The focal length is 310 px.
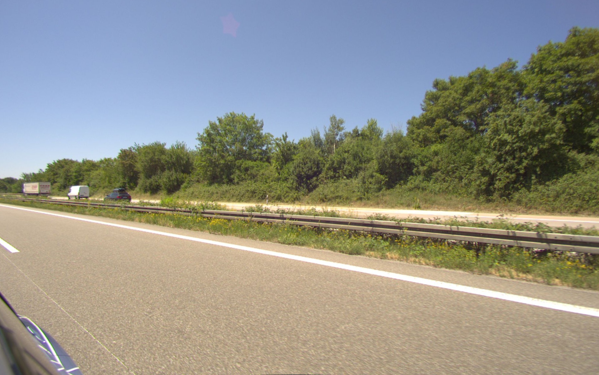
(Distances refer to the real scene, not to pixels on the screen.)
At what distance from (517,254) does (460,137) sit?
83.9ft

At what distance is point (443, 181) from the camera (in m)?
29.3

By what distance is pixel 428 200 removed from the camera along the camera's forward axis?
28485 mm

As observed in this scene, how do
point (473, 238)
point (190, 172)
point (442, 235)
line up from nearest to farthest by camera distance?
point (473, 238)
point (442, 235)
point (190, 172)

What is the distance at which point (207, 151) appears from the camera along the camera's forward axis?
51000 millimetres

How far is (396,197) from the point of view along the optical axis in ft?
100

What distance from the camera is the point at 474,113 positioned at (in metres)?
31.8

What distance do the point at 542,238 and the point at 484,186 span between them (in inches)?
868

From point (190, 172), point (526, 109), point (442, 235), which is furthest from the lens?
point (190, 172)

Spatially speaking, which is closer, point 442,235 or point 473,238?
point 473,238

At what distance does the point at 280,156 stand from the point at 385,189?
16.1 m

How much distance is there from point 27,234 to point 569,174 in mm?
32110

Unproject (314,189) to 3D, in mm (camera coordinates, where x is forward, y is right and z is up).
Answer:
(38329, 1815, -194)

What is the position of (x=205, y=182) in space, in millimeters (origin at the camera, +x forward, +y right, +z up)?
(57443, -17497, 883)

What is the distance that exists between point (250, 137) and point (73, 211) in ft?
123

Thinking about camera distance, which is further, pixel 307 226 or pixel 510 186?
pixel 510 186

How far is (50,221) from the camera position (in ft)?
51.3

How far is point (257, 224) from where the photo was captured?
1099cm

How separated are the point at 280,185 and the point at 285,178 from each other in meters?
1.94

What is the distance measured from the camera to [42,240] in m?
9.20

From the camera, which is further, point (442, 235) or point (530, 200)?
point (530, 200)

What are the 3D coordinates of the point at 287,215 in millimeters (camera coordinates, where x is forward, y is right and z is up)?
(10098, -376, -883)

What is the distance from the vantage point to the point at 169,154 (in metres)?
60.5
